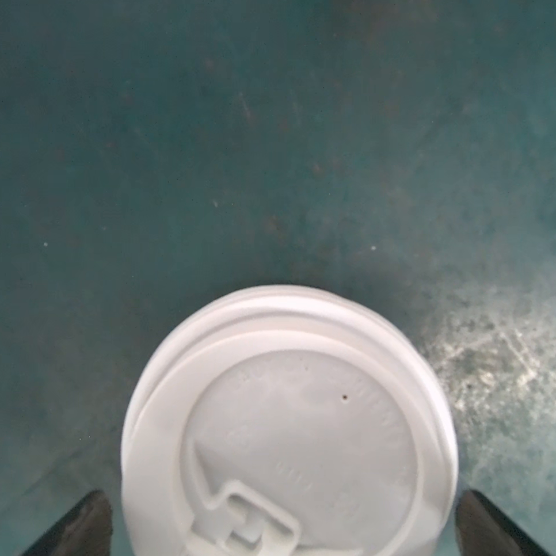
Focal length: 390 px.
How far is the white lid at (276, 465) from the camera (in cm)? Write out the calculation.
Real size ≈ 7.8 cm
Opposite edges: (131, 403), (438, 535)
Apparent size = √((438 − 131)² + (535 − 403)²) = 334 px
Depth = focal length × real size ÷ apparent size = 390 × 7.8 ÷ 334 = 9.1 cm
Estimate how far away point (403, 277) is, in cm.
10.0
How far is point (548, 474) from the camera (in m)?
0.106
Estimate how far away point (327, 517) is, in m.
0.091
